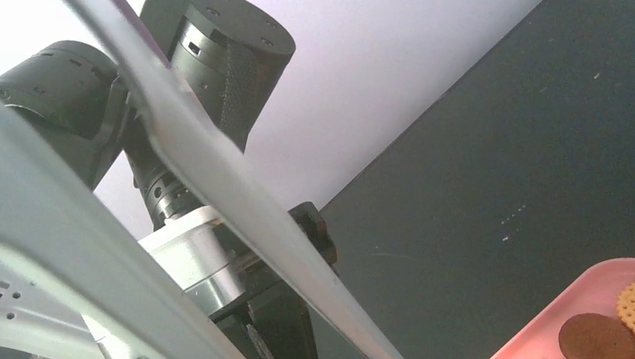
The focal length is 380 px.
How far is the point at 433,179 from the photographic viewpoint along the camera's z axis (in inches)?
20.43

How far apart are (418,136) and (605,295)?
1.134ft

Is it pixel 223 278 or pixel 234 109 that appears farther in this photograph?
pixel 234 109

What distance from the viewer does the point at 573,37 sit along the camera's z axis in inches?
20.27

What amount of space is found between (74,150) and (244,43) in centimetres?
9.9

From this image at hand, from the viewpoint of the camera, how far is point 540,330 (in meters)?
0.315

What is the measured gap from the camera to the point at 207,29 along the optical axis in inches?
6.16

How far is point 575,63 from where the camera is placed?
483 mm

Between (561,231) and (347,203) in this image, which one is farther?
(347,203)

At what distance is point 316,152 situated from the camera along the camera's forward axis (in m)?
0.683

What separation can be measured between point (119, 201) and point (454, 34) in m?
0.642

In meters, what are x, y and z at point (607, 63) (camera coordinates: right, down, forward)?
(0.332, -0.133, 0.450)

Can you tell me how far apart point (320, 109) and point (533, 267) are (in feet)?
1.340

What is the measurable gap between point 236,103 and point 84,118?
0.082 meters

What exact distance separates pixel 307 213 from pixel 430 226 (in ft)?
1.091

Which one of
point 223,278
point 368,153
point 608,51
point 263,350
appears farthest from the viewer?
point 368,153

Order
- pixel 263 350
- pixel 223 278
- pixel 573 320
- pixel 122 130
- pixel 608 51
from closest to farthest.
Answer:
pixel 223 278 < pixel 263 350 < pixel 122 130 < pixel 573 320 < pixel 608 51

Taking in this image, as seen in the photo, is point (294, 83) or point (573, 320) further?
point (294, 83)

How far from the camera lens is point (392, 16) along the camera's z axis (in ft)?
2.043

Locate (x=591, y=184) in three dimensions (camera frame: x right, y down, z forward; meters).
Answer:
(0.260, 0.005, 0.372)

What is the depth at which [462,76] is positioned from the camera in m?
0.634

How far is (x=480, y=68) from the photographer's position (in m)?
0.606

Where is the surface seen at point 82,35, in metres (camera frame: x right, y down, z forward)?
(-0.331, -0.203, 0.507)
